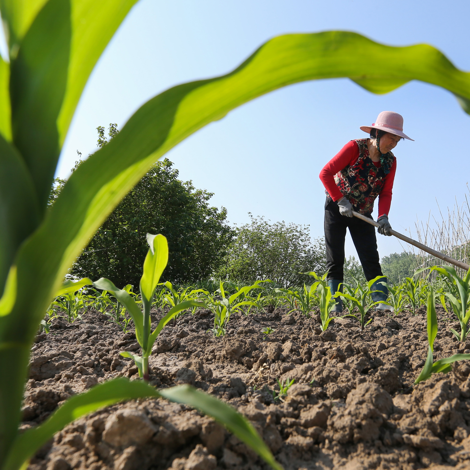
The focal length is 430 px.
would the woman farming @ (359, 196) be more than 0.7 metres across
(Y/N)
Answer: N
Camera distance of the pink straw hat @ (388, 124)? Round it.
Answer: Approx. 3.1 metres
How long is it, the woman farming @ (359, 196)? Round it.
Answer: Approx. 1.5 metres
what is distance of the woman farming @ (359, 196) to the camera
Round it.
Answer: Approx. 3.3 metres
